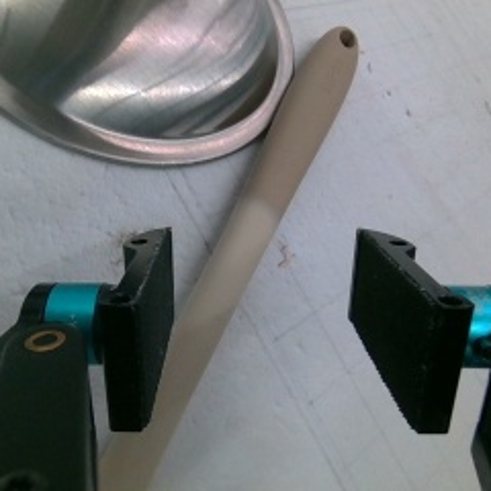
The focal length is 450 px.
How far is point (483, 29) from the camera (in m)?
0.297
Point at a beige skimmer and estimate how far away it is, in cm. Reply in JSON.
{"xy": [269, 193], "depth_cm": 16.1}
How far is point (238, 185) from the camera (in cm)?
16.8
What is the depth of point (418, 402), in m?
0.077
